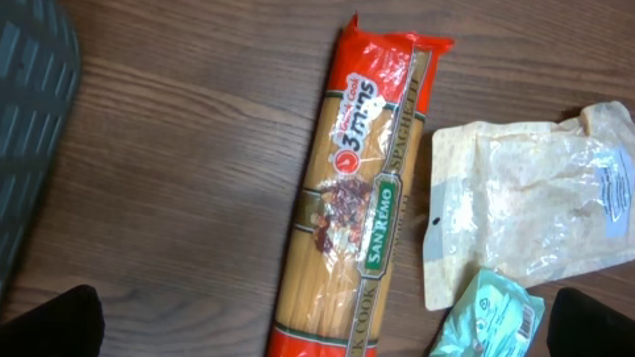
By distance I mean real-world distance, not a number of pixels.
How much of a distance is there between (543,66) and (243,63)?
0.884 feet

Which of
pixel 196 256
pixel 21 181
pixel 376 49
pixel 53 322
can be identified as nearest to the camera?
pixel 53 322

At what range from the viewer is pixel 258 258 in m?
0.345

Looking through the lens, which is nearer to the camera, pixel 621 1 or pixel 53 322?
pixel 53 322

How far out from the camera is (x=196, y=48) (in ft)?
1.087

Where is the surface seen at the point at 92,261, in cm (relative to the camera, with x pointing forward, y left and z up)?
(32.5, 16.9, -6.2)

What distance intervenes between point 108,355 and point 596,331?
34.6 cm

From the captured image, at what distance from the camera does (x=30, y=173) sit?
0.267 meters

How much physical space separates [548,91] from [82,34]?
395 mm

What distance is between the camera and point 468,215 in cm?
34.3

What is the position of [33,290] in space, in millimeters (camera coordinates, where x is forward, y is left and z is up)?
(319, 210, -83)

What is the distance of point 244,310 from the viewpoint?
34.5cm

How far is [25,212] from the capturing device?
0.287 m

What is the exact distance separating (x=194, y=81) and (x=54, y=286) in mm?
186

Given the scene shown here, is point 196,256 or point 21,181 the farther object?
point 196,256

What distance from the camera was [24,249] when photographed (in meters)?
0.317

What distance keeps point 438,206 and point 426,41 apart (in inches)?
5.09

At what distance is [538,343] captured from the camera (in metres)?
0.388

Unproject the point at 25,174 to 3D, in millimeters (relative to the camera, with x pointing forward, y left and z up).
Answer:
(258, 177, 2)

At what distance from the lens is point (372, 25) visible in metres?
0.354

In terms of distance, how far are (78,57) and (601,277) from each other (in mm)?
479

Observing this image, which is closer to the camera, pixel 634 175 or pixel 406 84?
pixel 406 84

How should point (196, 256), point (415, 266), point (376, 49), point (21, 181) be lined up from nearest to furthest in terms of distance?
point (21, 181)
point (376, 49)
point (196, 256)
point (415, 266)
